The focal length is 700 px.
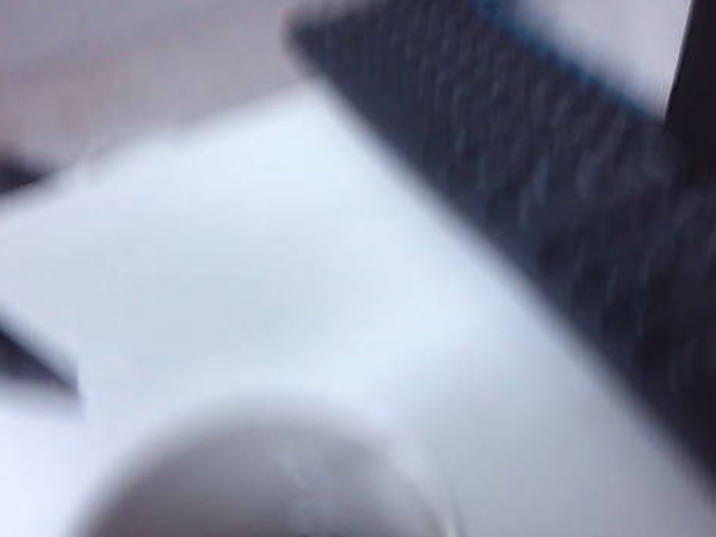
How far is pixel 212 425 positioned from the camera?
0.163 meters

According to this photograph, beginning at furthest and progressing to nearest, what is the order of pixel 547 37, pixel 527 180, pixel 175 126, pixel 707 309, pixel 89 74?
pixel 89 74, pixel 175 126, pixel 547 37, pixel 527 180, pixel 707 309

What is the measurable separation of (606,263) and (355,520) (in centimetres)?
18.4

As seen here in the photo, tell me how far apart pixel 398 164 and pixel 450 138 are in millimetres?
40

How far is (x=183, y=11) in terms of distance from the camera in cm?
64.9

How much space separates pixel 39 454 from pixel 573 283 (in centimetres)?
24.4

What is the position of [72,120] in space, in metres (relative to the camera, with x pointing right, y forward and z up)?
(-0.229, 0.577, 0.119)

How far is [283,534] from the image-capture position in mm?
177

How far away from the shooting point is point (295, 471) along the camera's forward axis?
0.171 m

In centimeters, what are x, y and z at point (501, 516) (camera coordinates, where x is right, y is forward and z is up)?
(5.5, 26.3, -9.4)

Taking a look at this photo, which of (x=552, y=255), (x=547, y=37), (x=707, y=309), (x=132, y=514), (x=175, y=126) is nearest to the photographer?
(x=132, y=514)

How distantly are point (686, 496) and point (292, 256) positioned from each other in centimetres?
21.5

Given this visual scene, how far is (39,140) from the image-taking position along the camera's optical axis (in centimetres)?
56.4

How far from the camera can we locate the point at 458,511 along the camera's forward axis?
26.6 cm

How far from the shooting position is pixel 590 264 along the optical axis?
306mm

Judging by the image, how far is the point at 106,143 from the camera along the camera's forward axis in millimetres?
550

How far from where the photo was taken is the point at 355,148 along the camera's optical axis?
426 millimetres

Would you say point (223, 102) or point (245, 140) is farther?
point (223, 102)

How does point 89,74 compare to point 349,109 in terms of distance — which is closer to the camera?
point 349,109

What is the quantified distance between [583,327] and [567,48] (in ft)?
0.698

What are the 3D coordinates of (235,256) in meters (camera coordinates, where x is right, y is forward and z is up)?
(-0.065, 0.377, 0.006)

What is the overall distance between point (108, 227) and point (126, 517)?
27.9 cm

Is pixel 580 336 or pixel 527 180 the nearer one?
pixel 580 336
